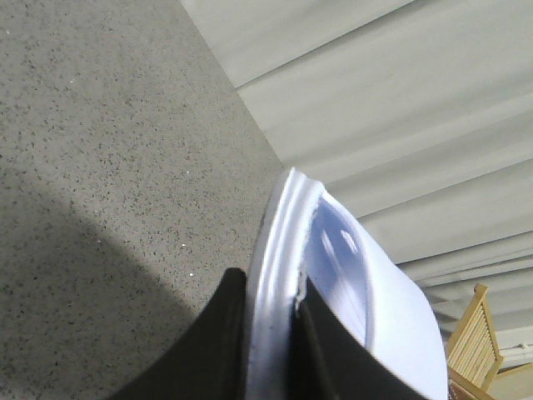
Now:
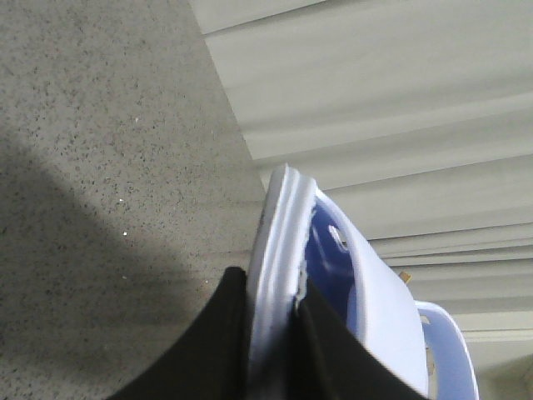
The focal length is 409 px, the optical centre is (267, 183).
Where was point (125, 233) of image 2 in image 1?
[191, 274]
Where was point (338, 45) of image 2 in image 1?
[361, 71]
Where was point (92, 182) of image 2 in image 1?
[157, 232]
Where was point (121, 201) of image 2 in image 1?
[184, 245]
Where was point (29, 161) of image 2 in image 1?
[104, 220]
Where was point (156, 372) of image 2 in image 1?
on the gripper
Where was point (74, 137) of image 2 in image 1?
[137, 196]
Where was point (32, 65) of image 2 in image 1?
[98, 142]
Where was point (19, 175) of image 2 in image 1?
[98, 233]
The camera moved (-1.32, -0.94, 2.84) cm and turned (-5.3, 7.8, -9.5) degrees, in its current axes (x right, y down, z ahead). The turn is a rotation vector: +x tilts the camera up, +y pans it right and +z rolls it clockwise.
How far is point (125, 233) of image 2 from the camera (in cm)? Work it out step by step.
Same point in image 1: (191, 274)
Lens distortion: small
Without the rotation = (191, 274) rotated by (5.3, -7.8, 9.5) degrees = (122, 219)
Disparity in y = 219 - 233 = -14 px
Pixels from centre = 219 - 183 = 36 px
Depth = (focal length * move down - pixels from centre * move ahead) / disparity = (409 * (-0.94) - 36 * 2.84) / (-14) = (-384.46 - 102.24) / (-14) = -486.7 / (-14) = 34.8 cm
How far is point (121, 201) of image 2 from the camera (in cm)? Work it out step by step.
Same point in image 1: (184, 245)
Lens distortion: small
Without the rotation = (184, 245) rotated by (5.3, -7.8, 9.5) degrees = (119, 189)
Disparity in y = 189 - 201 = -12 px
Pixels from centre = 189 - 183 = 6 px
Depth = (focal length * move down - pixels from centre * move ahead) / disparity = (409 * (-0.94) - 6 * 2.84) / (-12) = (-384.46 - 17.04) / (-12) = -401.5 / (-12) = 33.5 cm
